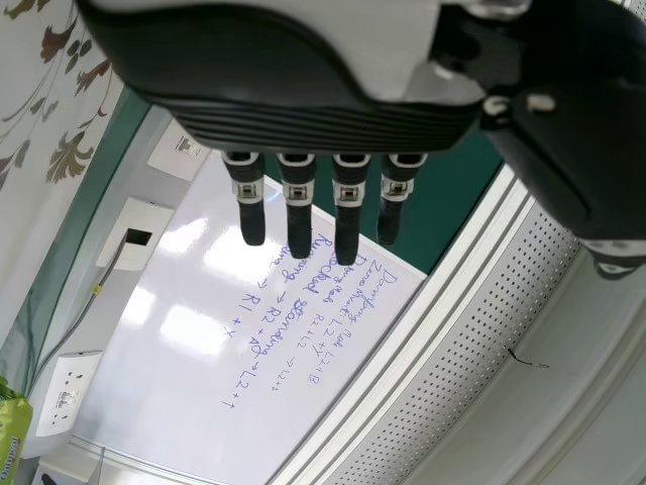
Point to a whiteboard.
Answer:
[172,323]

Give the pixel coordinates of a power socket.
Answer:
(68, 395)

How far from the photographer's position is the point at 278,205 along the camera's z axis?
60.6 cm
